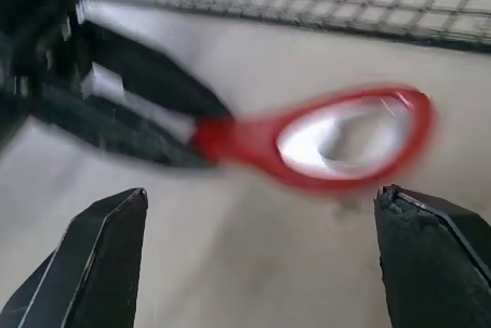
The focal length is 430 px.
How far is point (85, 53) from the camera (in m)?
0.170
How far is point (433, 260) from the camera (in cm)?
7.4
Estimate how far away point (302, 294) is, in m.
0.123
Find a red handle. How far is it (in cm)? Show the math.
Position in the image: (248, 143)
Edge pixels: (241, 163), (432, 124)
Size in the image = sqrt((432 - 241)^2 + (163 - 124)^2) = 195 px
True size ≈ 6.3 cm
Distance = focal length * true size / size in the image = 430 * 6.3 / 195 = 13.9 cm
